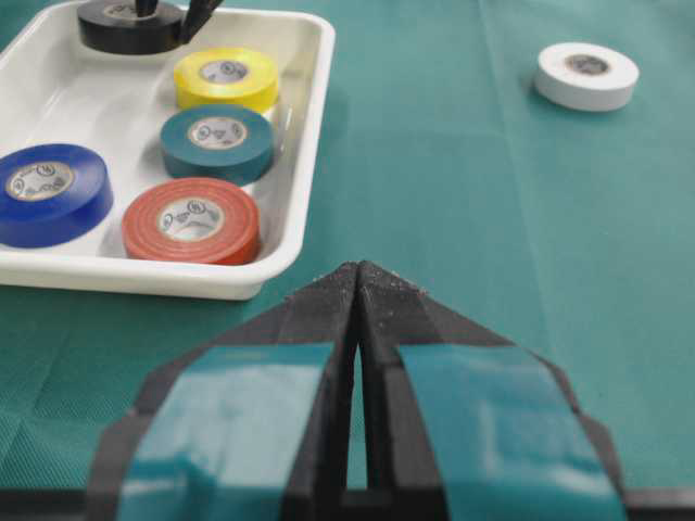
[INFO] distance camera to the white tape roll at x=588, y=76: 19.5 in.
[INFO] less depth (the green counter at x=455, y=217 vs the surface at x=626, y=27): The green counter at x=455, y=217.
[INFO] the surface at x=531, y=390 distance from lens: 2.6 in.
